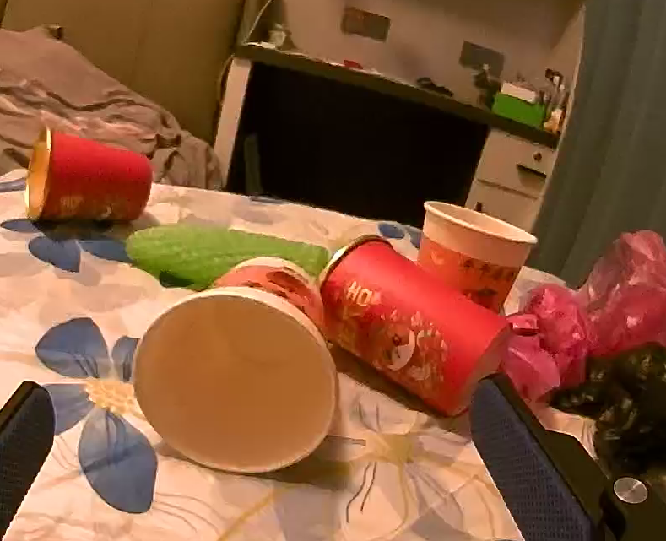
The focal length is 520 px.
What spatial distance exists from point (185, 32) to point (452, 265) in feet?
4.841

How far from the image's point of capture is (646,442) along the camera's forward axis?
0.220 m

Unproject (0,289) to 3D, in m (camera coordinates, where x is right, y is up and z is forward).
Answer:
(-0.178, -0.012, 0.237)

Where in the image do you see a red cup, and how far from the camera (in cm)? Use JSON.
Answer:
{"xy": [408, 327], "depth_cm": 22.6}

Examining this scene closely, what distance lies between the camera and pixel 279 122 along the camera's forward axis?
1.583 meters

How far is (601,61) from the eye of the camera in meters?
1.141

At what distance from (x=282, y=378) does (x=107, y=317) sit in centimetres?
12.8

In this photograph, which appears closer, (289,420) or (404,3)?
(289,420)

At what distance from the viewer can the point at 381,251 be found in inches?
10.07

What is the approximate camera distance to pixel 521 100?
5.217 feet

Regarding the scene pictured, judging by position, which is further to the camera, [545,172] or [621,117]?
[545,172]

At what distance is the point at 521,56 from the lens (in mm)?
1773

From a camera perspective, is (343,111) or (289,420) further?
(343,111)

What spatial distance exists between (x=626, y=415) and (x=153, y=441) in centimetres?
22.5

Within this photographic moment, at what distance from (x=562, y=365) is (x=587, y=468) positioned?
0.201 m

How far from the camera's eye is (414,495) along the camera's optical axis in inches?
7.39

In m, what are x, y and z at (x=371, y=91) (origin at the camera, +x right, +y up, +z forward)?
(0.127, 0.538, 1.495)

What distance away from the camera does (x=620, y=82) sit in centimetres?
105.1
